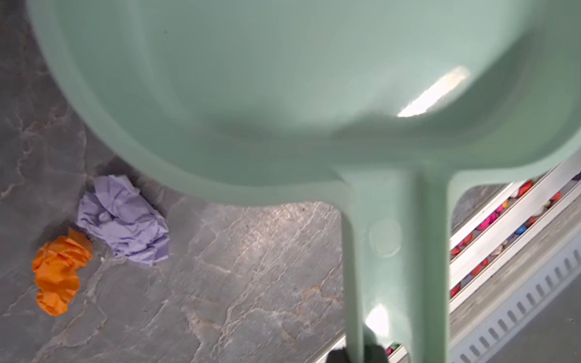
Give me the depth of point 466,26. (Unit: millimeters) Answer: 99 mm.
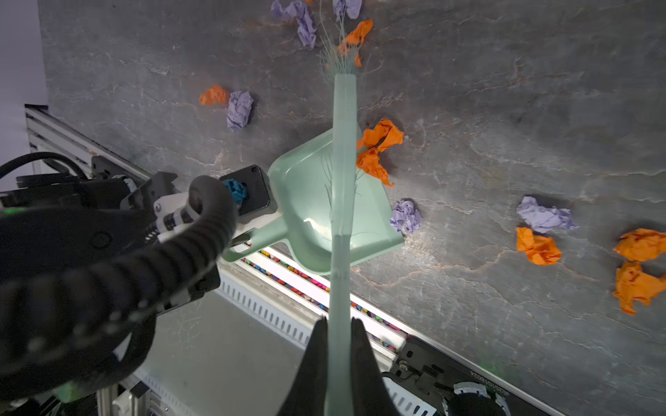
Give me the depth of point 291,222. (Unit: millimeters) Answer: 299 mm.
